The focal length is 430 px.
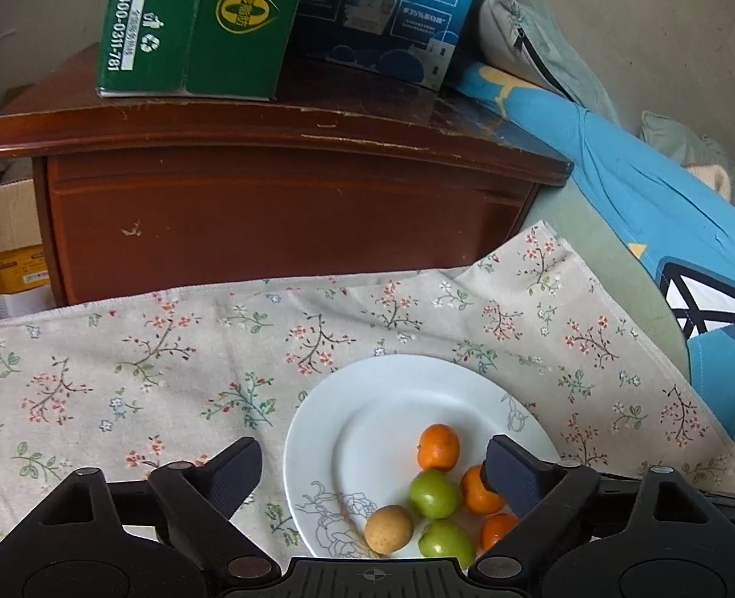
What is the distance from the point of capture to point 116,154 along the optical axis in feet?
0.756

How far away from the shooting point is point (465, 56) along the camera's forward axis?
1.779ft

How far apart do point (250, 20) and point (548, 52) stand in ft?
1.173

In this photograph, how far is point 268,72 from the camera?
0.760 feet

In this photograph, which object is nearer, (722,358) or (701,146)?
(722,358)

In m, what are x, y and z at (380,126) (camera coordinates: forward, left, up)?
(0.285, -0.008, 0.123)

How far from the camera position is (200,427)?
0.815 feet

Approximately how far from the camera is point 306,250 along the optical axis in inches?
14.12

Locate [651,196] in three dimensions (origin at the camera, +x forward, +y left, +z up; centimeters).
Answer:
(31.9, -25.6, 9.9)

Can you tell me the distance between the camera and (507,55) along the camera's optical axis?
1.445ft

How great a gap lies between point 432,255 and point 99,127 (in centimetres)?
32.1

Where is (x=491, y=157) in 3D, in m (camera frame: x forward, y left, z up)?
(0.343, -0.106, 0.123)

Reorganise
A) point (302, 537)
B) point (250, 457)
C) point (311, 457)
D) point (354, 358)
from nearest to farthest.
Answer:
point (250, 457) < point (302, 537) < point (311, 457) < point (354, 358)

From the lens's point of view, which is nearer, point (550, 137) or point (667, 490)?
point (667, 490)

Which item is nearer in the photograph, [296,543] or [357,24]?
[296,543]

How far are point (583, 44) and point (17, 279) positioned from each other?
1.089 metres

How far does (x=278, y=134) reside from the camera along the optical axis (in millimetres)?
261

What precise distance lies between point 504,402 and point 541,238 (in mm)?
167

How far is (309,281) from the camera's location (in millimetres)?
373

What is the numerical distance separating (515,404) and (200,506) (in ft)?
0.969

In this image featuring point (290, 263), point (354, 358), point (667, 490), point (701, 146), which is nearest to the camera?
point (667, 490)

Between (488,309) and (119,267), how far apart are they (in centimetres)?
34.3

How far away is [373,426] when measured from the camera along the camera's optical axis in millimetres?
284
